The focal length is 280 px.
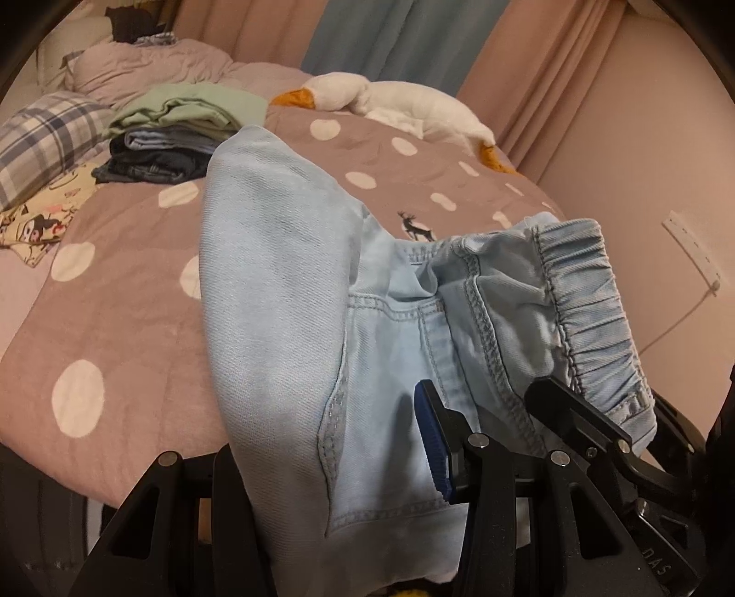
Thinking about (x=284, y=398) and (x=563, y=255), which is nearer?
(x=284, y=398)

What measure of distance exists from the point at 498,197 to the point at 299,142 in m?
0.48

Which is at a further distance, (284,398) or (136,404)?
(136,404)

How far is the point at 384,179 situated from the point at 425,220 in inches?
5.03

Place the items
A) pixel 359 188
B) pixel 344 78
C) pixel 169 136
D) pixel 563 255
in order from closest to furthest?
pixel 563 255 < pixel 169 136 < pixel 359 188 < pixel 344 78

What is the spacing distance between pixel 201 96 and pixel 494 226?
585 mm

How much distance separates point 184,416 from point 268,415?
0.14m

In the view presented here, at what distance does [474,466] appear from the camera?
6.9 cm

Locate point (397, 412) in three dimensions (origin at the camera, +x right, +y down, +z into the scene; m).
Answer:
(0.015, 0.048, 0.130)

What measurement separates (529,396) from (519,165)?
1571mm

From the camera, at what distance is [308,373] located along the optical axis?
8.1 centimetres

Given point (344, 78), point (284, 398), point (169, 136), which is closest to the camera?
point (284, 398)

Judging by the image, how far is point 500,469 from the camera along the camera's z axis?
0.205ft

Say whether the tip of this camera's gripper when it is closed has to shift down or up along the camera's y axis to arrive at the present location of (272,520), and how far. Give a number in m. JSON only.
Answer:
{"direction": "down", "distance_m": 0.022}

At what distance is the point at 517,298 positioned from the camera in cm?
12.5

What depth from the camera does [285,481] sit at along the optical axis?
6.6cm

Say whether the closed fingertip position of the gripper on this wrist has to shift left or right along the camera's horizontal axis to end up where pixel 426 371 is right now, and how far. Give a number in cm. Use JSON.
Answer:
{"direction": "right", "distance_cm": 3.1}

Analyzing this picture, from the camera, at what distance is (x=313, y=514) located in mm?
69

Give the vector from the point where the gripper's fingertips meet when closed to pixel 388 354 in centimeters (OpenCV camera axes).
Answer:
(1.2, -1.4, 1.0)

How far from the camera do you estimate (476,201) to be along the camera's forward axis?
0.57m

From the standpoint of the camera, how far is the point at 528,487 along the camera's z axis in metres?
0.06

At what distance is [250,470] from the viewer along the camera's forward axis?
6.2 centimetres

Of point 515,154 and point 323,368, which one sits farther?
point 515,154

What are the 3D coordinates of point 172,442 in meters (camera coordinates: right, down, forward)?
(-0.127, 0.085, 0.140)

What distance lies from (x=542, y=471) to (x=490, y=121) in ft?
5.23

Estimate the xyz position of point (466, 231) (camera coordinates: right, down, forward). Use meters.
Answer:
(0.183, -0.150, 0.481)

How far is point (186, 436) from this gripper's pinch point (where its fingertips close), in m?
0.13
